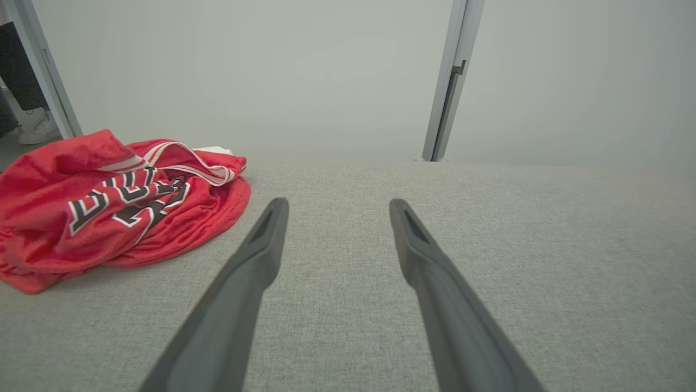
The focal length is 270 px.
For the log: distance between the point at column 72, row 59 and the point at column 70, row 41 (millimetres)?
43 mm
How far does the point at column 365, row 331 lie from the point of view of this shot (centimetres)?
19.3 cm
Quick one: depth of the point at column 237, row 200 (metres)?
0.302 m
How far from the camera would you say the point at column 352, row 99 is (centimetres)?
68.5 cm
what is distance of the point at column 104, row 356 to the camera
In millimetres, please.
174 mm
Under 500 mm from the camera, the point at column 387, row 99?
no
